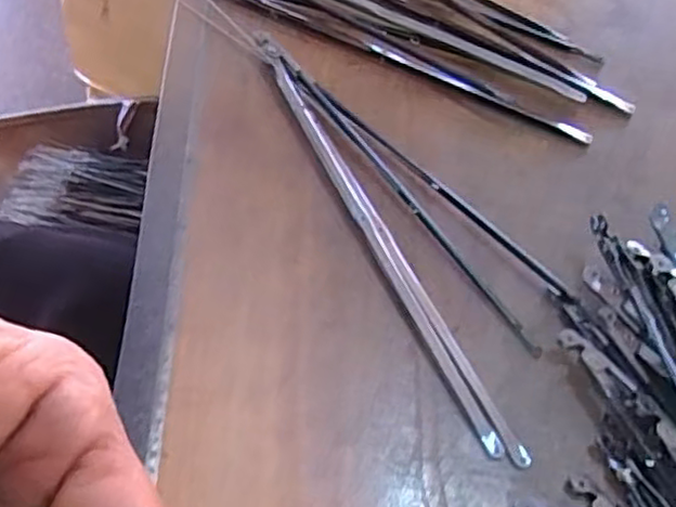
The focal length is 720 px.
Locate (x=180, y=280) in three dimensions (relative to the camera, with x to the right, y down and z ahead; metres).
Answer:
(-0.056, 0.009, 0.253)

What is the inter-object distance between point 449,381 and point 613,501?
5.9cm

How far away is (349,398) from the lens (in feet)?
0.760

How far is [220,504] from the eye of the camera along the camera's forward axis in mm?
212

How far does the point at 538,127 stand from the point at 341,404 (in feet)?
0.468

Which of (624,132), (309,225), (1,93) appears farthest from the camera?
(1,93)

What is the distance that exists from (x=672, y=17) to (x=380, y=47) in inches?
5.45

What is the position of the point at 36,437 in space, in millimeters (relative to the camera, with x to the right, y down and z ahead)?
(-64, 39, 151)

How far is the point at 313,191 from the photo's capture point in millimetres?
272

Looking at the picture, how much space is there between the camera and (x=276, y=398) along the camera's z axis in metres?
0.230

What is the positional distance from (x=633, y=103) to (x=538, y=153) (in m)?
0.052

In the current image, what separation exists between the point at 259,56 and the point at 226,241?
3.50 inches

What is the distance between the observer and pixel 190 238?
0.859 feet

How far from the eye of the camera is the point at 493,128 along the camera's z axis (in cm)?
29.3

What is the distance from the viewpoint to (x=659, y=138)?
0.292m

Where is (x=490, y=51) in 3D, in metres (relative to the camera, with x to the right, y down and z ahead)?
(0.065, -0.086, 0.306)

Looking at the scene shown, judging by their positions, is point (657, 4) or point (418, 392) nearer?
point (418, 392)

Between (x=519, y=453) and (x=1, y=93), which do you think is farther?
(x=1, y=93)

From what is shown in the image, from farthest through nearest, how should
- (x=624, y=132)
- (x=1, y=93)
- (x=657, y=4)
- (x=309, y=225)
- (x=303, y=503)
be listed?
(x=1, y=93), (x=657, y=4), (x=624, y=132), (x=309, y=225), (x=303, y=503)

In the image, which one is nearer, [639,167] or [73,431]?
[73,431]

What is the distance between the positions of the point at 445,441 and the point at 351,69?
161mm

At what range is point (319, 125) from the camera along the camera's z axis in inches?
11.08

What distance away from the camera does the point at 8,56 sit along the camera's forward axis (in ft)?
3.693
